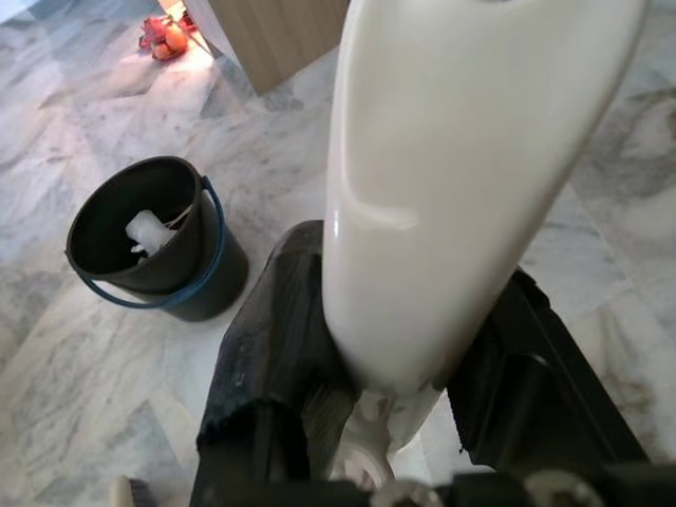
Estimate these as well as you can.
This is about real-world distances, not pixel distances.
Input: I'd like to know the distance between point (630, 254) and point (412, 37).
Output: Somewhere around 89.8 centimetres.
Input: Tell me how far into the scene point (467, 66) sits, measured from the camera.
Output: Roughly 6.1 centimetres from the viewpoint.
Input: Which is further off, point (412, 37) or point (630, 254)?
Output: Point (630, 254) is further away.
